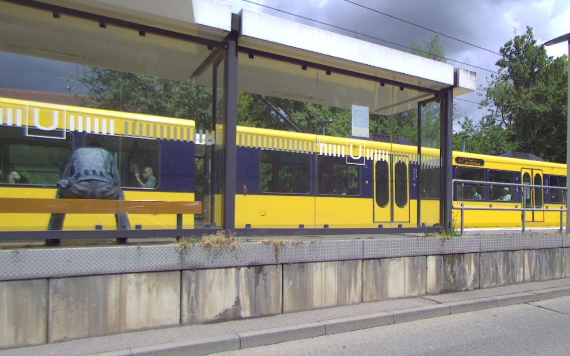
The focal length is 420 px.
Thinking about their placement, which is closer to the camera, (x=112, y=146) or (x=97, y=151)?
(x=112, y=146)

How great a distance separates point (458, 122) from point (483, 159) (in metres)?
12.0

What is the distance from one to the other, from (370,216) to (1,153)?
977 cm

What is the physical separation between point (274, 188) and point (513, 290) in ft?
27.9

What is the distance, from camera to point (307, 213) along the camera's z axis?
11571 mm

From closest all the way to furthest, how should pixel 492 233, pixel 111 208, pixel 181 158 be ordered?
pixel 111 208 < pixel 492 233 < pixel 181 158

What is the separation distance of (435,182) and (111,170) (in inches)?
182

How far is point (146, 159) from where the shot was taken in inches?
467

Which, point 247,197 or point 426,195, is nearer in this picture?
point 247,197

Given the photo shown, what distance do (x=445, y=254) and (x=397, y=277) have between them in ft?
3.23

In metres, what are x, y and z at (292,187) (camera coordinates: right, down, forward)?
(0.24, 0.27, 12.21)

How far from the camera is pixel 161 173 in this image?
1005 cm

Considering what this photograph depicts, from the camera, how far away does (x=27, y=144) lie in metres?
4.27

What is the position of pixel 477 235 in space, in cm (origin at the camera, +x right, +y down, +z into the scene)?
(319, 91, 670)

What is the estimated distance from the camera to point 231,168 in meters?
4.93

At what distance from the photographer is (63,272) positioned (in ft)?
13.8

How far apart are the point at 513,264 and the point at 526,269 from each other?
1.32 ft

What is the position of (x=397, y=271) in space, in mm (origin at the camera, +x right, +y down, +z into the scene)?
(1623, 1300, 5915)

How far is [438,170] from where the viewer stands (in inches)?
261

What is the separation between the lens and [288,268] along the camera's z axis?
5.21 meters

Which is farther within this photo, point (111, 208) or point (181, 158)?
point (181, 158)

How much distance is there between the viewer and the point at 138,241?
186 inches

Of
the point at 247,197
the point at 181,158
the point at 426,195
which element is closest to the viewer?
the point at 181,158
